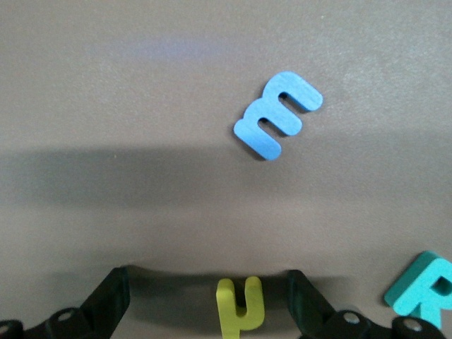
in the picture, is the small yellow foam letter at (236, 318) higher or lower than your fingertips In the picture, the small yellow foam letter at (236, 318) appears lower than the fingertips.
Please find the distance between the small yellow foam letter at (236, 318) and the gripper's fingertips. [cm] The small yellow foam letter at (236, 318) sits 3.5 cm from the gripper's fingertips.
